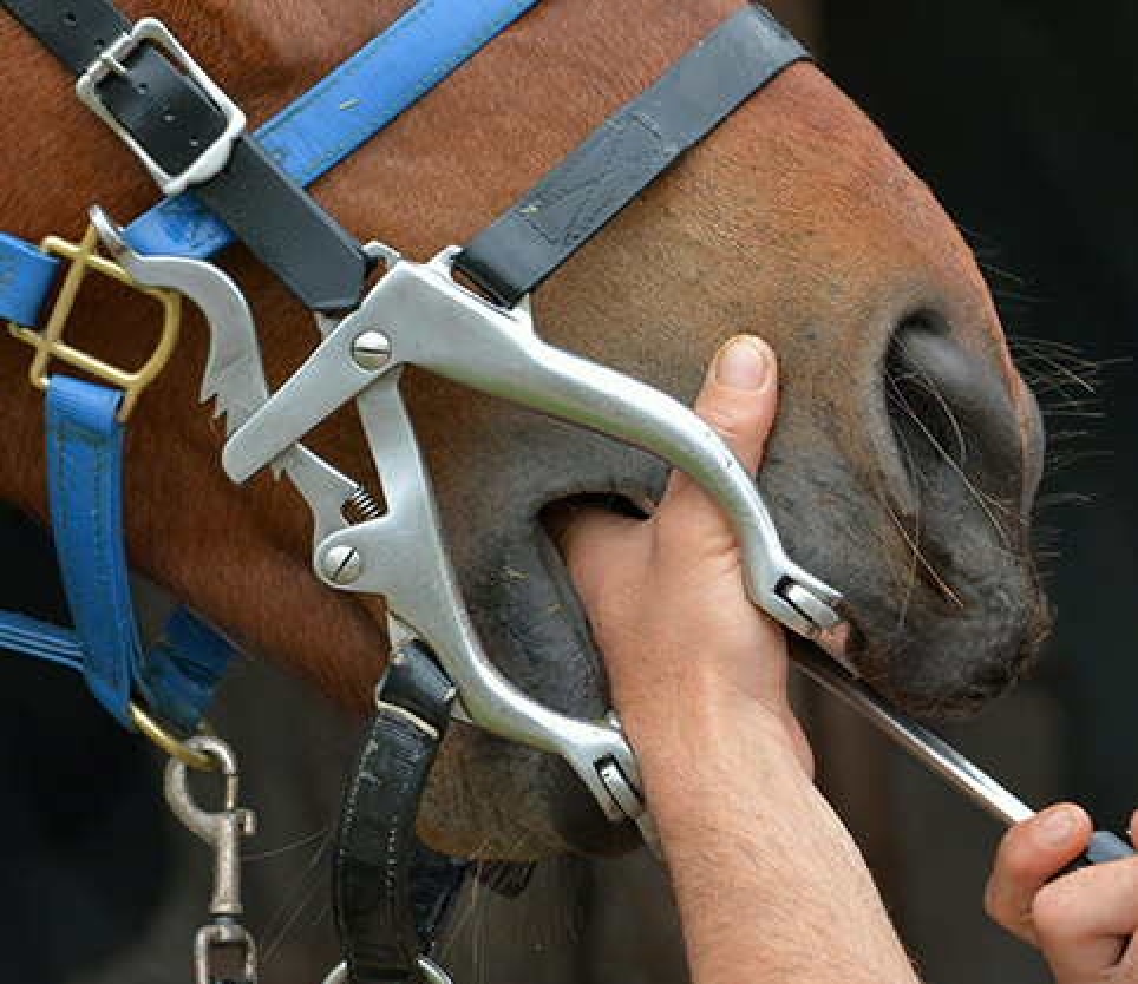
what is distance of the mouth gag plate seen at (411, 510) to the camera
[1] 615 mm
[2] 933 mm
[1] 615 mm
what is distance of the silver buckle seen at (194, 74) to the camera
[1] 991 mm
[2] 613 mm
[2] 613 mm
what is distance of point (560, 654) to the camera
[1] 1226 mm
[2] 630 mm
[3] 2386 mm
[2] 630 mm
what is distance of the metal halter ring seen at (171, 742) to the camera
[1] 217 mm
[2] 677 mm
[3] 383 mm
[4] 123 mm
[2] 677 mm
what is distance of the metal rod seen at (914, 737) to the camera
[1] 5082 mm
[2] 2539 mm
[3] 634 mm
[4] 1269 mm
[3] 634 mm
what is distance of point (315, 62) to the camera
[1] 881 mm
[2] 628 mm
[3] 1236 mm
[2] 628 mm
